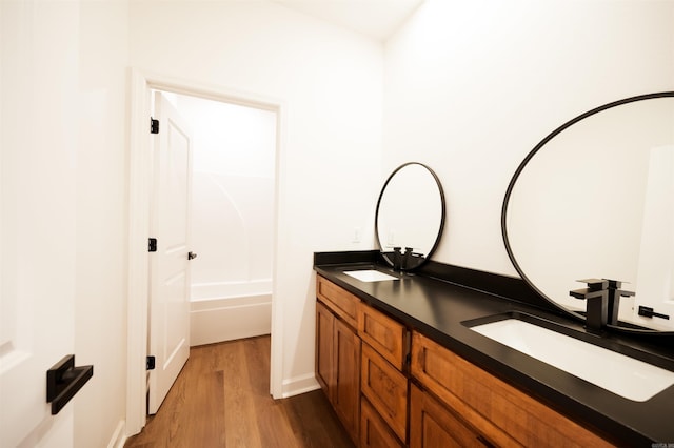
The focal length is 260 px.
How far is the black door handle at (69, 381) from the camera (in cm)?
50.3
